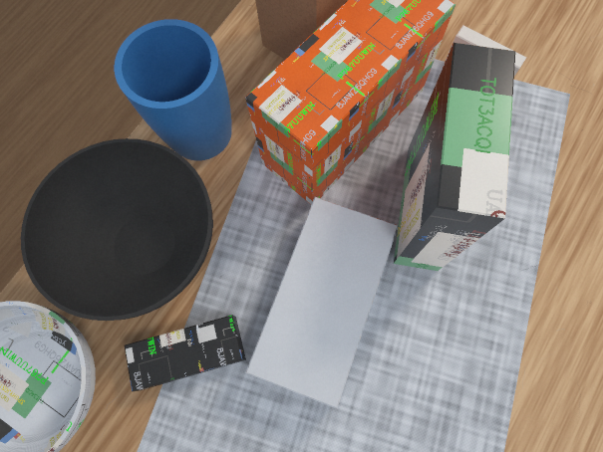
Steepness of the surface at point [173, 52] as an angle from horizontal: 88°
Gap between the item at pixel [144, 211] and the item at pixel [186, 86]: 0.9 cm
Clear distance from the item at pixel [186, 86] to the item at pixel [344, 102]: 2.7 cm
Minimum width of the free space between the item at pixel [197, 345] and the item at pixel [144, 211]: 2.2 cm
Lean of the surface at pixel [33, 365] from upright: 90°
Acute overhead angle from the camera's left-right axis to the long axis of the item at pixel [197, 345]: 15°
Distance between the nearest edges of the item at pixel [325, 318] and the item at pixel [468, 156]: 0.4 cm
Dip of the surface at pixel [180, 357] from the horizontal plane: 0°
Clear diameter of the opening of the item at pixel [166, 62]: 5.5 cm
